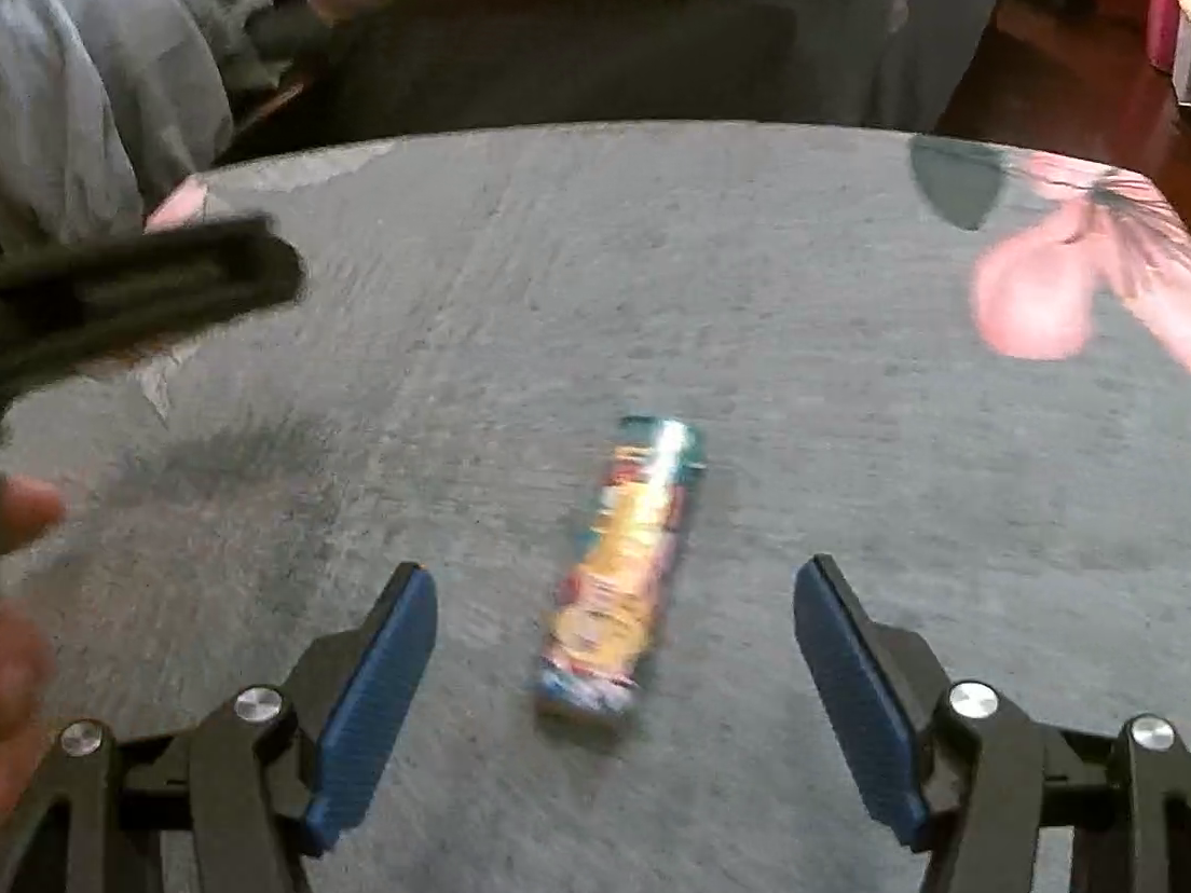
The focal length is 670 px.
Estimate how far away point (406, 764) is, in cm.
12.9
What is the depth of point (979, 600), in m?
0.136
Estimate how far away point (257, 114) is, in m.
0.609
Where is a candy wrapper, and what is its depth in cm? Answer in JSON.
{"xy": [624, 565], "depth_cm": 14.5}
